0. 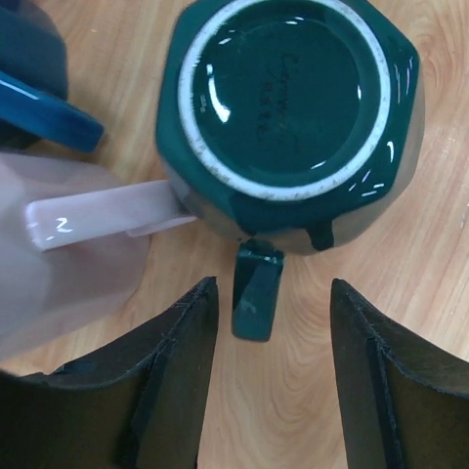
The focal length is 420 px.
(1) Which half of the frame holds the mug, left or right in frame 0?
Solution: Left.
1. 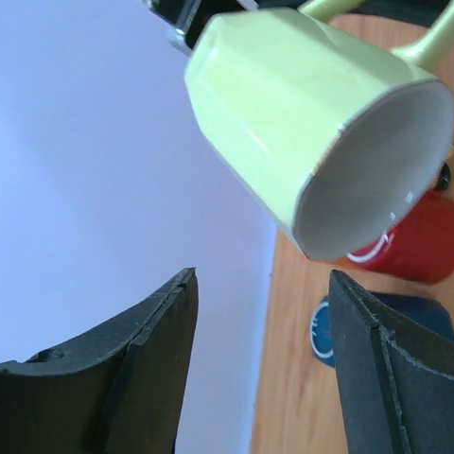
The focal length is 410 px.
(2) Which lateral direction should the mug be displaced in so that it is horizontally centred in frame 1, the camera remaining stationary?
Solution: Left.
